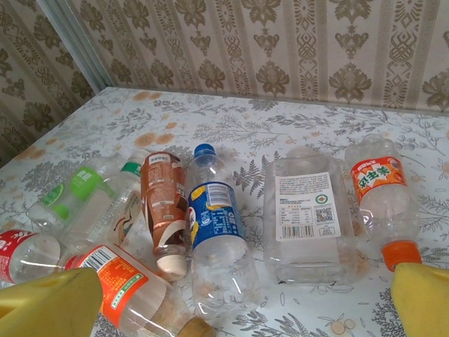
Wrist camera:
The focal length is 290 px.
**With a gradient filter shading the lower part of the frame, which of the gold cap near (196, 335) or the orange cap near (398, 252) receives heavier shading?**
the gold cap

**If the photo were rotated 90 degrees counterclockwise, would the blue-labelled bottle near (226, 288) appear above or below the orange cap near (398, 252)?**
below

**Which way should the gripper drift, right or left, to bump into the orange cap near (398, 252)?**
right

